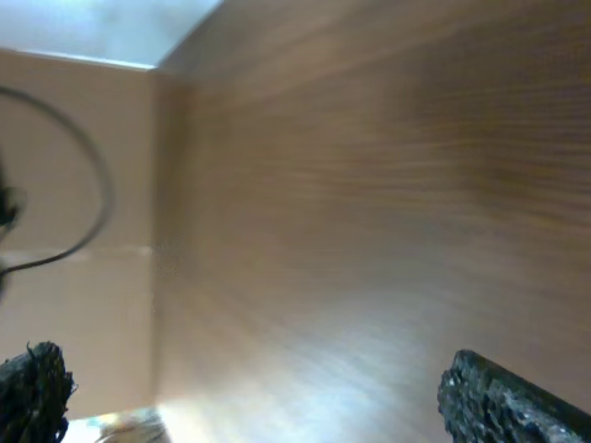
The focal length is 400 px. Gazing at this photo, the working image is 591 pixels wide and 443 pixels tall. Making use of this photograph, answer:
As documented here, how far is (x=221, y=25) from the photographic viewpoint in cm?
56.9

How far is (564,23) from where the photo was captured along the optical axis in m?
0.195

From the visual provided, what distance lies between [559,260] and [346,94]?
0.649 feet

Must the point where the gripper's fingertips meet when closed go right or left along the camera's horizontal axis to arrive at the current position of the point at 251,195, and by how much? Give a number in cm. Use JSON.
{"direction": "left", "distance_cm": 4.4}

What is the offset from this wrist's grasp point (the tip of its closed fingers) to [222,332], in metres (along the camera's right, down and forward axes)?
(-0.095, 0.123, 0.463)

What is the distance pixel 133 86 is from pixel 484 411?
95.1 cm

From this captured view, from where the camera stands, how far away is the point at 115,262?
34.04 inches

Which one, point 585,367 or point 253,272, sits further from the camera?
point 253,272

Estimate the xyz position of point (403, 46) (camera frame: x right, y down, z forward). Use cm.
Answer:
(7.3, -12.0, 27.9)

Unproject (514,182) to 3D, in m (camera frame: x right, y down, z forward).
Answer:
(0.111, -0.020, 0.214)

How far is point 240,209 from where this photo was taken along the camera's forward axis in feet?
1.661

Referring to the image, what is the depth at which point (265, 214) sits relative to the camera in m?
0.449

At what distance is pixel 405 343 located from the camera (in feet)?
0.901

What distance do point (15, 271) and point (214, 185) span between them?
509 millimetres

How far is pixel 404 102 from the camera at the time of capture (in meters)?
0.277

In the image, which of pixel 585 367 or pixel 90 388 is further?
pixel 90 388

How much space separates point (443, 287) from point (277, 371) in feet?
0.772

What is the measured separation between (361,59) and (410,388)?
24.0cm

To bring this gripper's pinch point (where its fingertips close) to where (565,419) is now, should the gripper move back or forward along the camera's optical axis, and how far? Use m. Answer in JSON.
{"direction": "back", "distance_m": 0.029}

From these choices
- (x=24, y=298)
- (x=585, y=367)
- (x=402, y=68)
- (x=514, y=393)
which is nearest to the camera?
(x=514, y=393)

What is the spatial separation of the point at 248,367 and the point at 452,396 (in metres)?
0.422

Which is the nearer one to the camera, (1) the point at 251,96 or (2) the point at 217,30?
(1) the point at 251,96

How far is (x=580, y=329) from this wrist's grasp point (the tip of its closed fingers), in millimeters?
166

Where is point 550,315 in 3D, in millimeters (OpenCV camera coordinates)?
(120, 45, 199)

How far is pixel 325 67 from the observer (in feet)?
1.157

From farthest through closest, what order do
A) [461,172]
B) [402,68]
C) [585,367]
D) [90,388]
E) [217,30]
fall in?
[90,388], [217,30], [402,68], [461,172], [585,367]

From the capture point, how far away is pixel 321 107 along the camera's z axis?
1.174ft
